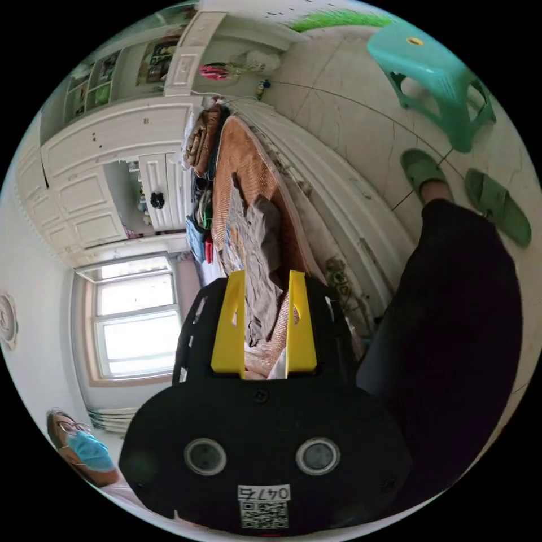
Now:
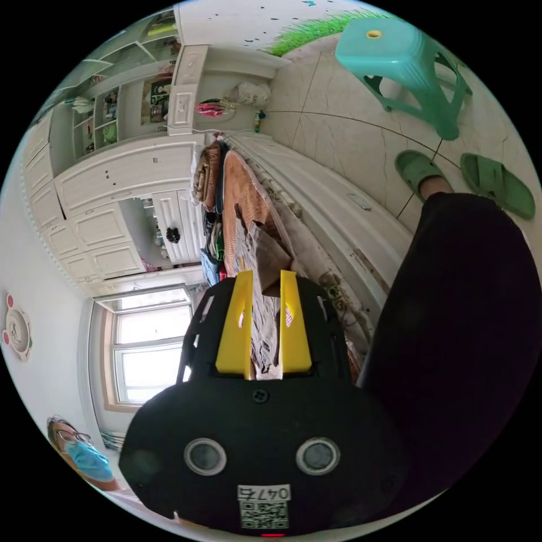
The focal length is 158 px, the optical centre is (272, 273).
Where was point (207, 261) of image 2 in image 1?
[193, 229]
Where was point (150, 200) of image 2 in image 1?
[136, 162]
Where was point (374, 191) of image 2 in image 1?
[374, 179]
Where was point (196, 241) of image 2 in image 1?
[181, 207]
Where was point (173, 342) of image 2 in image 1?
[153, 312]
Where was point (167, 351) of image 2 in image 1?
[148, 321]
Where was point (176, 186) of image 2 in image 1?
[166, 148]
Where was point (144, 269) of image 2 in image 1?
[125, 236]
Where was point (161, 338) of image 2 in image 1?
[142, 308]
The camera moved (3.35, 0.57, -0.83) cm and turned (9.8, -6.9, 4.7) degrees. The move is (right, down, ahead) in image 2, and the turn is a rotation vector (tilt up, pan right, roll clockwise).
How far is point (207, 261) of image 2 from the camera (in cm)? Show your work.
Match in image 1: (193, 229)
Lens distortion: too large to triangulate
Depth: about 109.2 cm
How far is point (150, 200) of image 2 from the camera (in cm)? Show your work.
Match in image 1: (136, 162)
Lens distortion: too large to triangulate
Depth: about 123.9 cm
